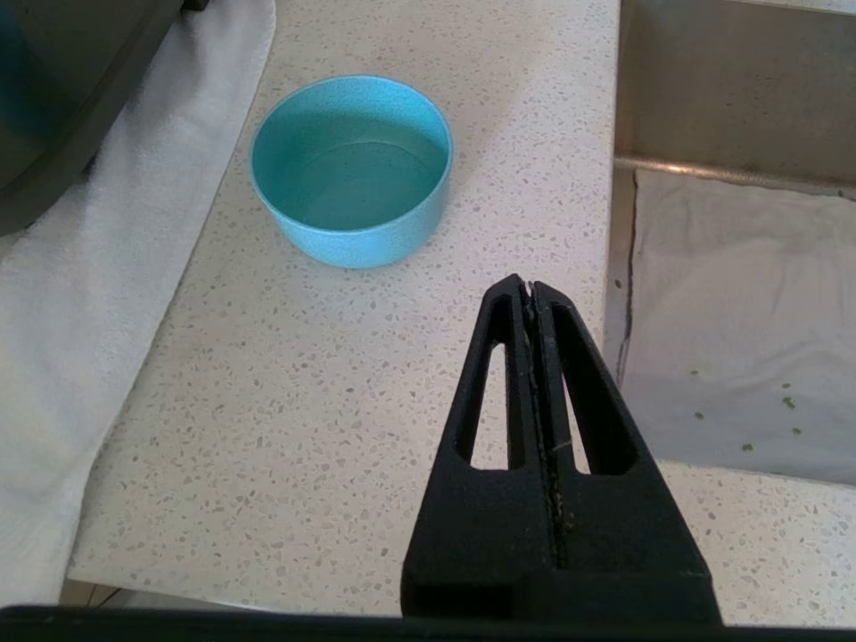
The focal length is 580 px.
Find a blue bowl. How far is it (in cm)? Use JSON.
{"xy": [350, 170], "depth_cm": 35.2}
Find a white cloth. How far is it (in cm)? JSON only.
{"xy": [16, 357], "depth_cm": 31.2}
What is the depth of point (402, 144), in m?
0.352
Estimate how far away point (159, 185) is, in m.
0.358
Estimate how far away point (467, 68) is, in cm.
41.2
